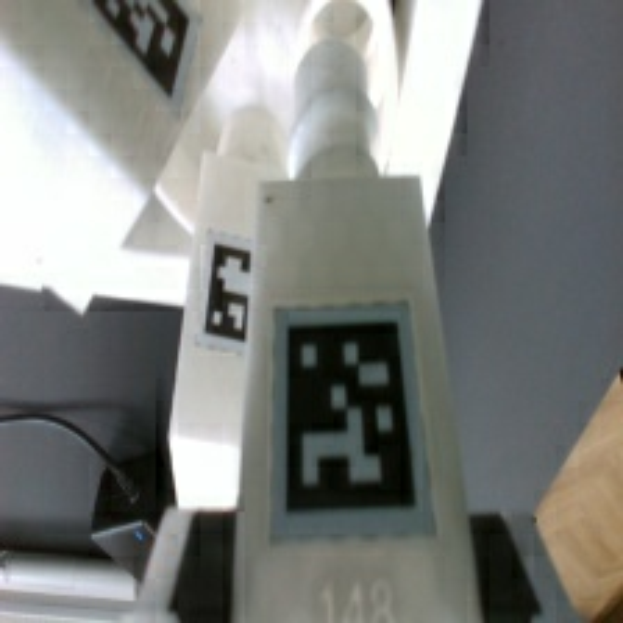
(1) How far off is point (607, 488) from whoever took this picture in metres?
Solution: 2.049 m
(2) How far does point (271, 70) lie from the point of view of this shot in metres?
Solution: 0.172 m
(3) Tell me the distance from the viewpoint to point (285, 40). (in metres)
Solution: 0.167 m
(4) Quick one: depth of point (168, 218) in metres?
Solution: 0.203 m
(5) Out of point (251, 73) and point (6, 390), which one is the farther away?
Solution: point (6, 390)
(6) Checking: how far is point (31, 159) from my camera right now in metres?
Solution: 0.088 m
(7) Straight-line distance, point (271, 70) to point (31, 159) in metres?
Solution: 0.099 m
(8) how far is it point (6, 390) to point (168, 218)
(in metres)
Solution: 0.181 m
